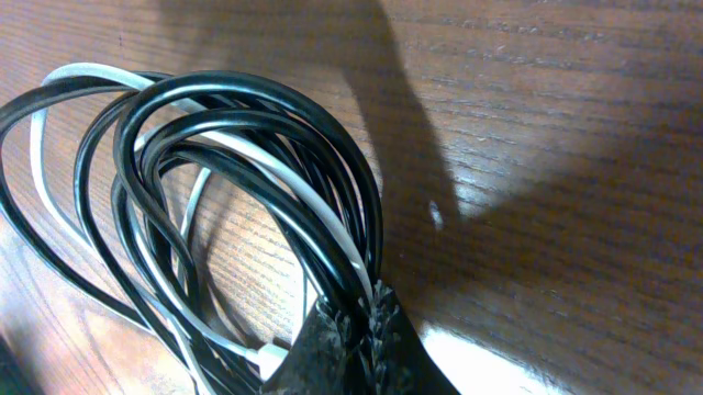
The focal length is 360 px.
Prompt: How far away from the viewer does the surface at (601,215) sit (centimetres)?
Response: 7 centimetres

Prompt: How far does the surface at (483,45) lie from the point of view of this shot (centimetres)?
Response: 8 centimetres

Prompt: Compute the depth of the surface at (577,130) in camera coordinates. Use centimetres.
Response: 7 centimetres

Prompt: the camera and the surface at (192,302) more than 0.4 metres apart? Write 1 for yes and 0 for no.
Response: 0

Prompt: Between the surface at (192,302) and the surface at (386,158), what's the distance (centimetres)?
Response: 10 centimetres

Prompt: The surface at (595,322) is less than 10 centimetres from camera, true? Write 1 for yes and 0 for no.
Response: 1

